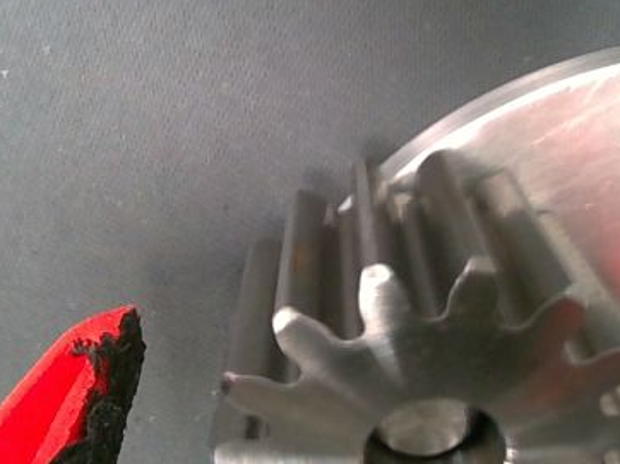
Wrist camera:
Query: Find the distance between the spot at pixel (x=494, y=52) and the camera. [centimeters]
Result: About 9.2 cm
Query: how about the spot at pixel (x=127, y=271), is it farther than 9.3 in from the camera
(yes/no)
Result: No
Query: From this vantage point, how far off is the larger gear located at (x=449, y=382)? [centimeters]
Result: About 7.2 cm
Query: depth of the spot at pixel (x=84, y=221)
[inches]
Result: About 4.2 in
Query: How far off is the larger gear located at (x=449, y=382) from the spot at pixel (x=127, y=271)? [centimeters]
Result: About 6.0 cm
